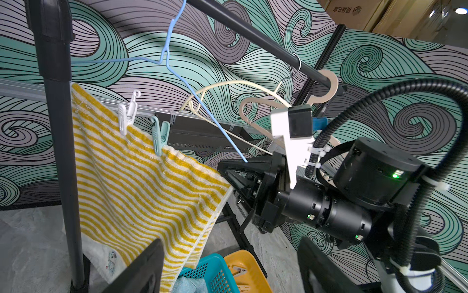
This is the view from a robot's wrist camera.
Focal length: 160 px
### How far past the fingertips, in the pointing direction, is the white clothespin @ (125,116) (centimeters)?
19.3 cm

### Would lining up on the cloth @ (147,197) mean heading right? Reply YES or NO.
NO

### The white clothespin @ (125,116) — left of the gripper or not? Reply YES or NO.
YES

